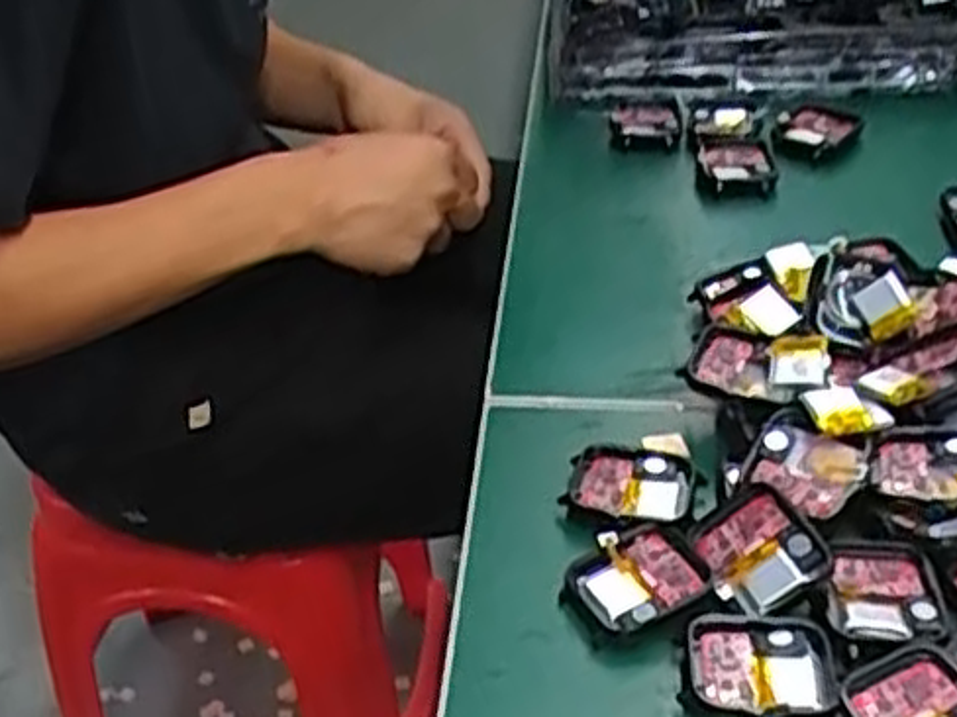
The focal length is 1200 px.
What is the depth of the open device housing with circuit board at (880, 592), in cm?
38.7
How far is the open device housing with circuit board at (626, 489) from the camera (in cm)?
43.8
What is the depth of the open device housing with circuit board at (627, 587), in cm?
40.0
